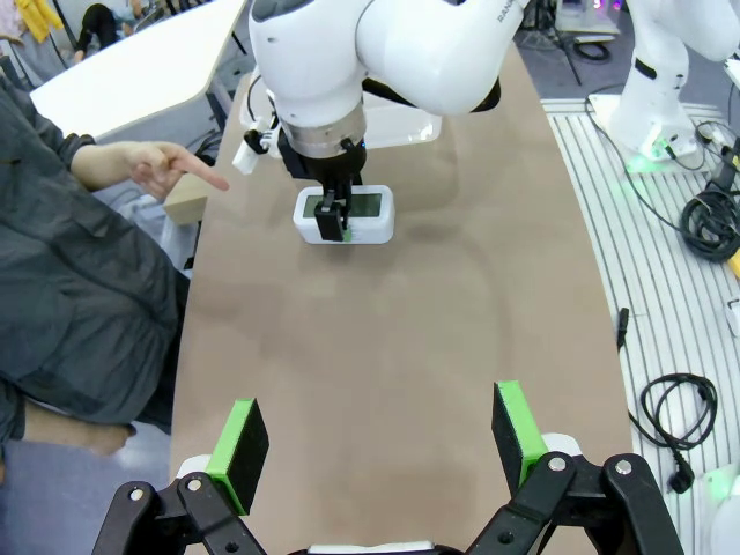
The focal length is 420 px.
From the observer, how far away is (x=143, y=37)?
3.687 ft

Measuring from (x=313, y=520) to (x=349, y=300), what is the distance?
287mm

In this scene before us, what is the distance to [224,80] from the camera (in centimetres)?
153.5

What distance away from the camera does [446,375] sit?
1.628 feet

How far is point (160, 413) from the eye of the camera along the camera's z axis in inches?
27.35

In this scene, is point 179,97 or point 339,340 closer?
point 339,340

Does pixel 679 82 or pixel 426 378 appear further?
pixel 679 82

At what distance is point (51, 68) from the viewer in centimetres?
276.7

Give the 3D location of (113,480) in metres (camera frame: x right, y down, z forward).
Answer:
(-1.103, 0.831, 1.407)

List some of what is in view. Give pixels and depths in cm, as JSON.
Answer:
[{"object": "clock", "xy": [369, 206], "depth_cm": 56.3}]

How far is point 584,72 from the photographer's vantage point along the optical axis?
1.943 meters

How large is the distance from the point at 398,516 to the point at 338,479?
8.3 cm

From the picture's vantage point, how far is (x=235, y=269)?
607 millimetres

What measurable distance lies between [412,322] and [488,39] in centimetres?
34.9

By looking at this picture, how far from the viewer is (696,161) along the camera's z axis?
691 millimetres

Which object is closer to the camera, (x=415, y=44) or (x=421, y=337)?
(x=415, y=44)

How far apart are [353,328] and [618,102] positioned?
804 millimetres

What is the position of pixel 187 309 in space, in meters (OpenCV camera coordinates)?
(-0.280, 0.037, 0.591)
